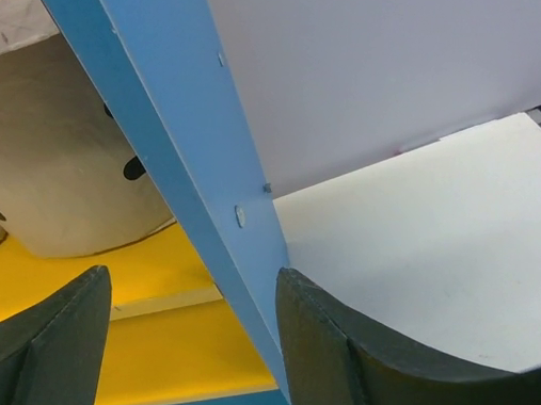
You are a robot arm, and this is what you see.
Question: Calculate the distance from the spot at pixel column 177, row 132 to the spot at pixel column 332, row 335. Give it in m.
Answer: 0.07

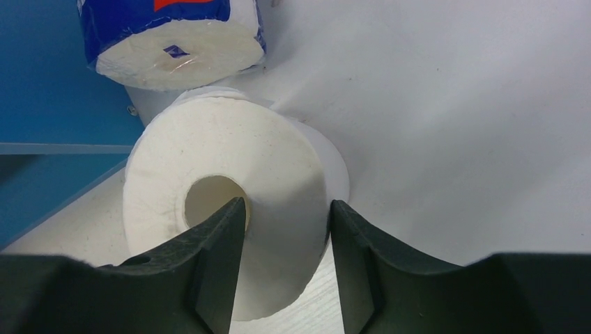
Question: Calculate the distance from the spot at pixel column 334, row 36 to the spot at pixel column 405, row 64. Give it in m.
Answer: 0.06

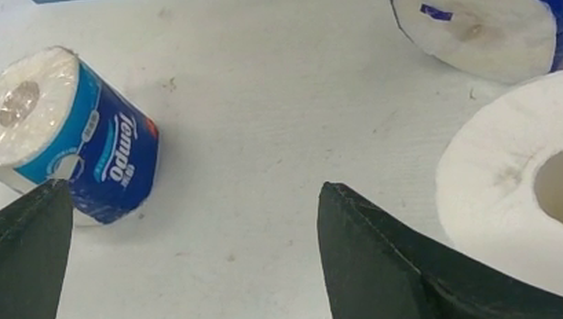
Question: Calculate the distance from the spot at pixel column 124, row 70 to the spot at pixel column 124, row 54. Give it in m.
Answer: 0.02

